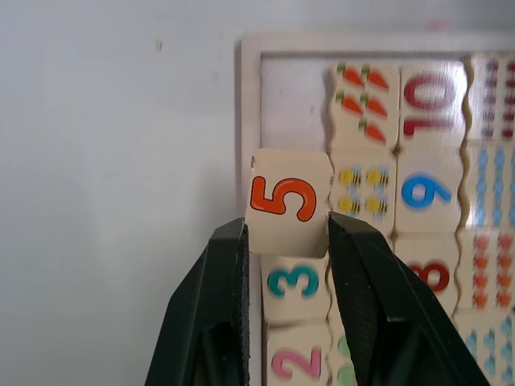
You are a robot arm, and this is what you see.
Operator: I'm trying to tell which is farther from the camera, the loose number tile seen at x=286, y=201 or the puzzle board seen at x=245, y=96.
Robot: The farther one is the puzzle board.
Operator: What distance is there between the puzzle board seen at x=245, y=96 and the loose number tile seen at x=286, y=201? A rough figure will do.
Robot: About 0.06 m, straight-line.
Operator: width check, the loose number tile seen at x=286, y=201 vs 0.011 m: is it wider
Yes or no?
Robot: Yes.
